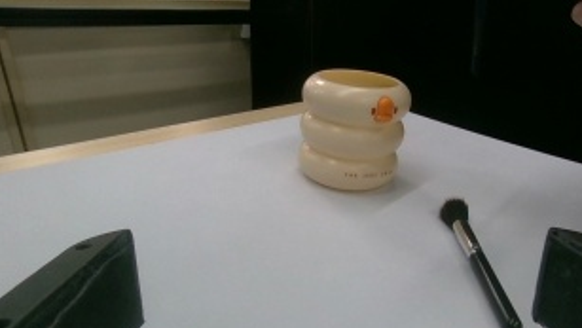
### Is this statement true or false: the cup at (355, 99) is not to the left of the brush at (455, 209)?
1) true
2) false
2

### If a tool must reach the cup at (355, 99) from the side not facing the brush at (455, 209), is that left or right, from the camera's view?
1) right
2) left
2

